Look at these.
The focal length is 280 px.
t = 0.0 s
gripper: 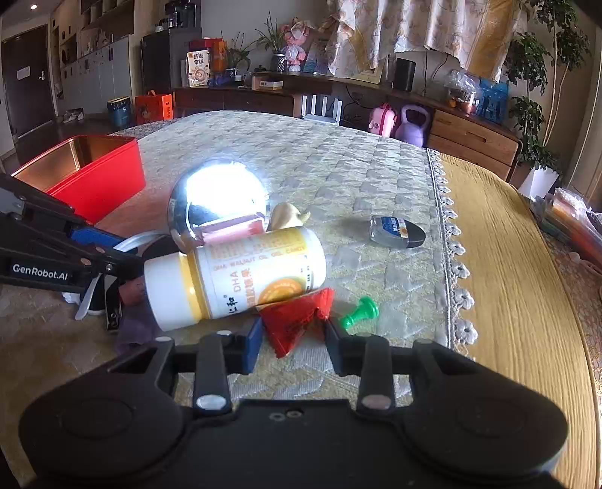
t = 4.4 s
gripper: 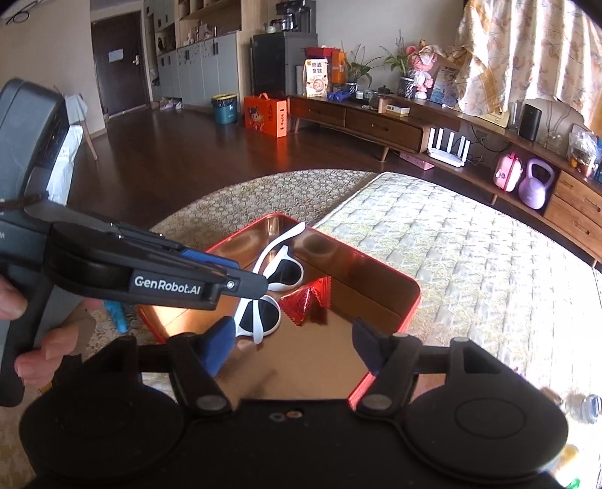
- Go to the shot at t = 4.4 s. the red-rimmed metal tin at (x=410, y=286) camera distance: 22.8 centimetres
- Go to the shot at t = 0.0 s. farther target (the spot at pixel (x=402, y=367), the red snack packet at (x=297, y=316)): the red snack packet at (x=297, y=316)
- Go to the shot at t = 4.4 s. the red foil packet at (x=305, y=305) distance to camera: 26.2 centimetres
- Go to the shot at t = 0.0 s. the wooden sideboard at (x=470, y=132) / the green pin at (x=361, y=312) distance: 147.0 centimetres
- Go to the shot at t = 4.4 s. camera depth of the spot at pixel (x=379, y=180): 48.7 centimetres
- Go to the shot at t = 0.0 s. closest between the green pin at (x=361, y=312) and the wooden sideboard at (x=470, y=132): the green pin
